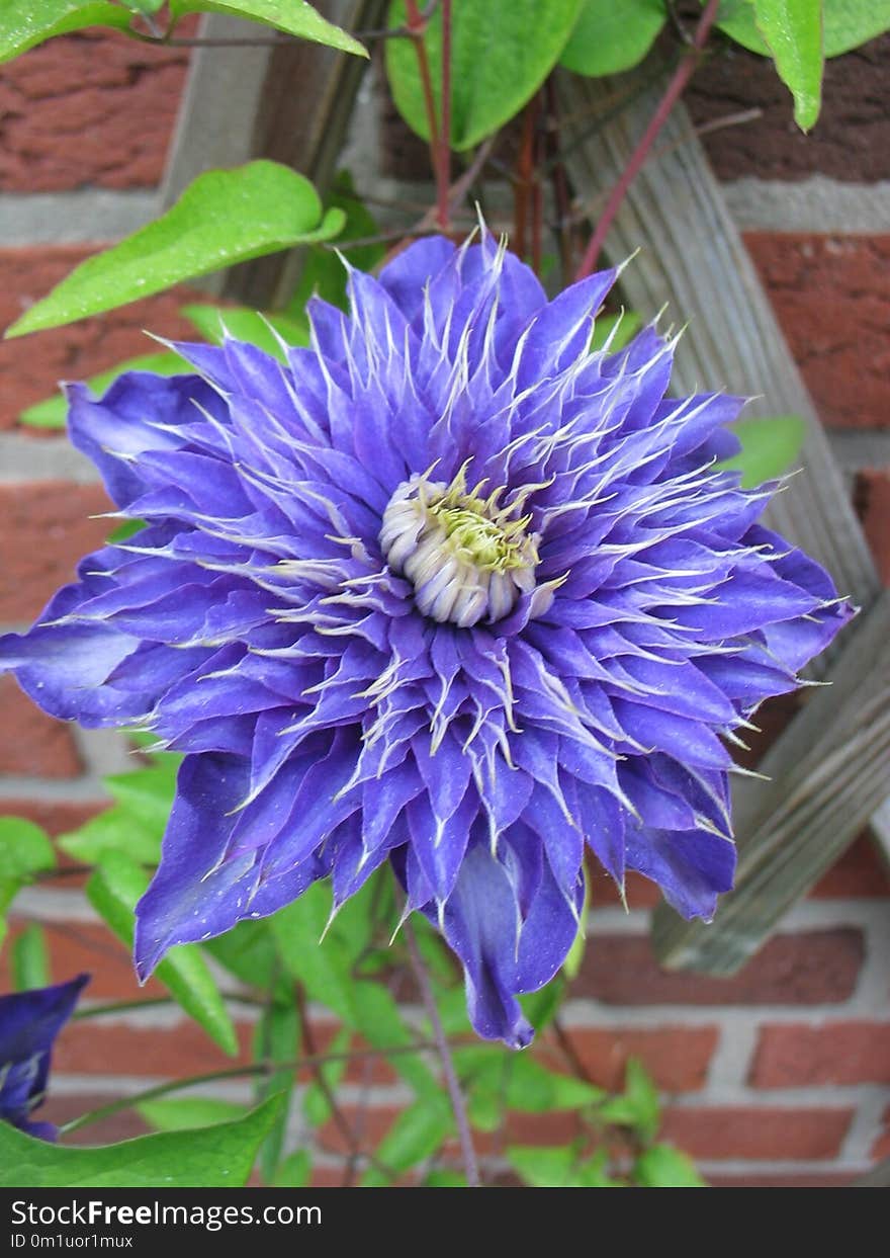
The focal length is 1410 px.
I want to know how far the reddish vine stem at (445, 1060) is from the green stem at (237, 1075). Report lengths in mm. 147 mm.
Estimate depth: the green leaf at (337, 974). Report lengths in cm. 67.3 cm.
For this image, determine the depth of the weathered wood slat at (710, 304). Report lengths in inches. 27.4 in.
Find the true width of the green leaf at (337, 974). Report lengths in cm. 4.4 cm.
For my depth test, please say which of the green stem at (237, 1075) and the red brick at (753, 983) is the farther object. The red brick.
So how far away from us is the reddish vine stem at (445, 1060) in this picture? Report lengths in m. 0.603 m.
